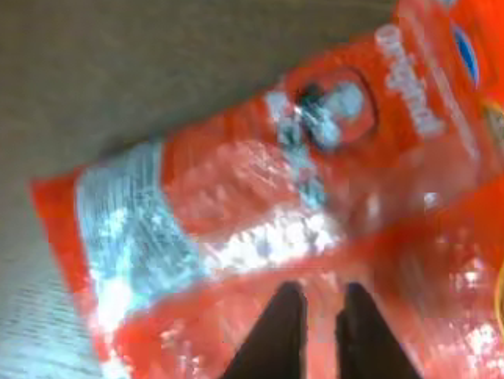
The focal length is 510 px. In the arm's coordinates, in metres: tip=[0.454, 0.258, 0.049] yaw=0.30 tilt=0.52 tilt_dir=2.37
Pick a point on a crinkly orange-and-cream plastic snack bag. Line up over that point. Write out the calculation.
Crinkly orange-and-cream plastic snack bag: pixel (403, 176)
Where the gripper would land: (346, 274)
Gap right in the picture ~ 0.013 m
Gap up in the picture ~ 0.023 m
Picture right, in the arm's axes = (cos(yaw), sin(yaw)) = (cos(0.30), sin(0.30)) = (0.955, 0.296)
Picture up, in the arm's axes = (-sin(yaw), cos(yaw)) = (-0.296, 0.955)
Move = gap right * picture right + gap up * picture up = 0.013 * (0.955, 0.296) + 0.023 * (-0.296, 0.955) = (0.006, 0.026) m
Target = tip + move = (0.454, 0.258) + (0.006, 0.026) = (0.460, 0.284) m
Distance to move = sqrt(0.006**2 + 0.026**2) = 0.027 m
Lined up before the move (within 0.02 m)? 0.027 >= 0.02, so no
